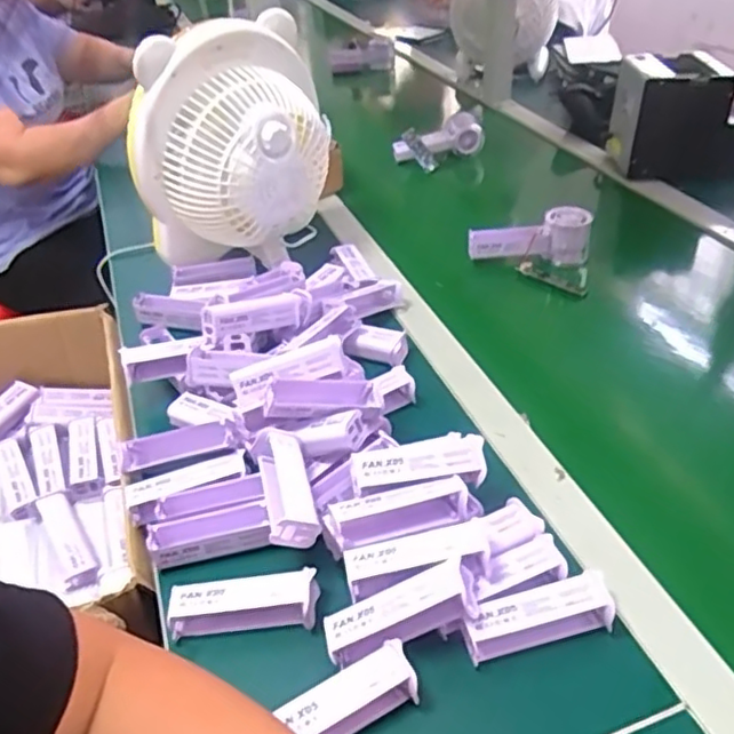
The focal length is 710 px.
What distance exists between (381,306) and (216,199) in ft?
0.73

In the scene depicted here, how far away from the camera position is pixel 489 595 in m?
0.49

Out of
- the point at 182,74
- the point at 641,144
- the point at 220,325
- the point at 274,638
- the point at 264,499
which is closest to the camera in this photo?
the point at 274,638

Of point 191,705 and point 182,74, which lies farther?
point 182,74

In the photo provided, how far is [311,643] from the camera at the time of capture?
1.632ft

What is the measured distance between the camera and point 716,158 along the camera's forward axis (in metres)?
1.02

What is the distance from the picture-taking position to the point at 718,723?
1.427 ft

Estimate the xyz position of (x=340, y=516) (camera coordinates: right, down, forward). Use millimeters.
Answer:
(-19, 107, 512)

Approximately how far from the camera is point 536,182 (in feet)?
4.41

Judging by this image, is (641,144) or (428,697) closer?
(428,697)

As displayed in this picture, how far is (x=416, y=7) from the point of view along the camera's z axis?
247.6cm

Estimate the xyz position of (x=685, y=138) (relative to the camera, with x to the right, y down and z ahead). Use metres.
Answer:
(0.459, -0.329, 1.029)

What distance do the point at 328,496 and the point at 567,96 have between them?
994mm

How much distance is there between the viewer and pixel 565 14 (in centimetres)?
170.1

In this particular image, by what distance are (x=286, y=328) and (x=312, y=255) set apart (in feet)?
0.68

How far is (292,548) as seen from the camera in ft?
1.71

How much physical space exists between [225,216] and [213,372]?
233 mm

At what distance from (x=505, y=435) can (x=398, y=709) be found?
0.27 m

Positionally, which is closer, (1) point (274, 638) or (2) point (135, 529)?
(1) point (274, 638)

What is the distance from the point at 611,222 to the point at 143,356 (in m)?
0.79

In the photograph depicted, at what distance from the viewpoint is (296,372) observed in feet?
2.05

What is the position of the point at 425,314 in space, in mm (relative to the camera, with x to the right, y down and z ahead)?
(67, -59, 807)

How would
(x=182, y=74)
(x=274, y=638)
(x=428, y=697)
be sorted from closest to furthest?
(x=428, y=697) → (x=274, y=638) → (x=182, y=74)
